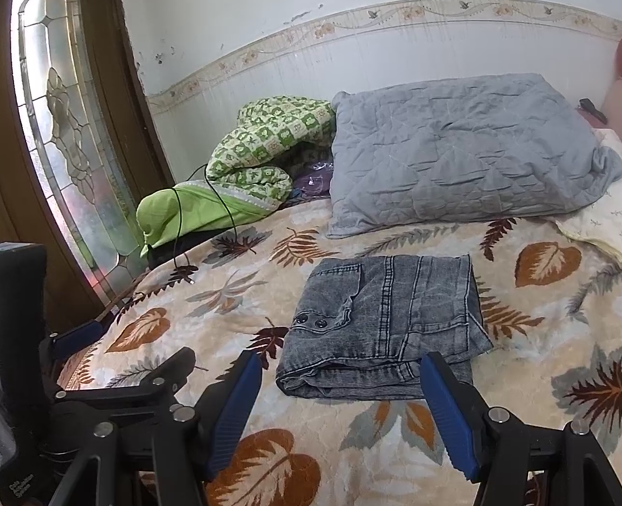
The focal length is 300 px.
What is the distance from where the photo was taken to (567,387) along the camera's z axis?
7.68 inches

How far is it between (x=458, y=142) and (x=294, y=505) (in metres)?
0.64

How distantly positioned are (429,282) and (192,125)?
123.5 cm

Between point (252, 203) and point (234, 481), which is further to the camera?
point (252, 203)

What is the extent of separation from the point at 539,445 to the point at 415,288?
0.30 metres

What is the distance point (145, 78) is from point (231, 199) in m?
0.94

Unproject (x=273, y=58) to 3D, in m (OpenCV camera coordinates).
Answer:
(-0.152, -0.715, 0.920)

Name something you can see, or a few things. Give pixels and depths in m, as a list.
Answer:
- grey pillow (469, 152): 0.498 m
- folded jeans (386, 322): 0.321 m
- leaf-print blanket (551, 419): 0.182 m

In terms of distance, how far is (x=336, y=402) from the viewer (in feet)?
0.96

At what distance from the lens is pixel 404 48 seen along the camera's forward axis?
76.5 cm

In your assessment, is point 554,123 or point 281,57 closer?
point 554,123

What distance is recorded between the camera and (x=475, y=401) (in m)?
0.08

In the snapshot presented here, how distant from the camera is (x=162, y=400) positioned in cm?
12.8

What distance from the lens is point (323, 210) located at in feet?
2.43

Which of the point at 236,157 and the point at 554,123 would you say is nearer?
the point at 554,123

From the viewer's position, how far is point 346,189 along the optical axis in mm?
617

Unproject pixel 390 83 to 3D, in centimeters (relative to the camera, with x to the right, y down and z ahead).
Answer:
(24.6, -56.4, 84.6)

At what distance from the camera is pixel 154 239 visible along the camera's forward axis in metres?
0.75
